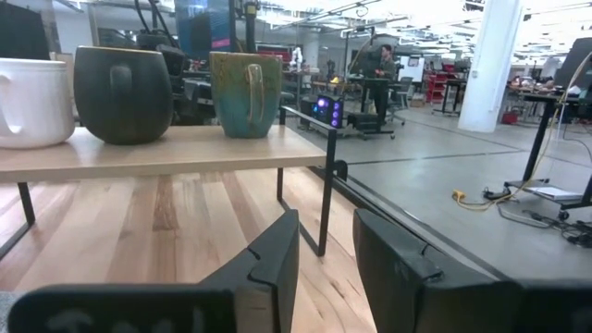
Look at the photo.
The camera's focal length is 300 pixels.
Teleop check: in the wrist view, should I jog up or down to line up with the white mug at [35, 104], and how far, in centimetres? Reply in plain English. Answer: 0.9 cm up in the tool frame.
What's the planar correction from the current tool axis to the black mug at [122, 81], in centimetres? Reply in plain English. Answer: 19.4 cm left and 3.0 cm up in the gripper's frame.
In image terms, is the white mug at [35, 104] left of the end effector? Write 1 for yes and 0 for no. Answer: 1
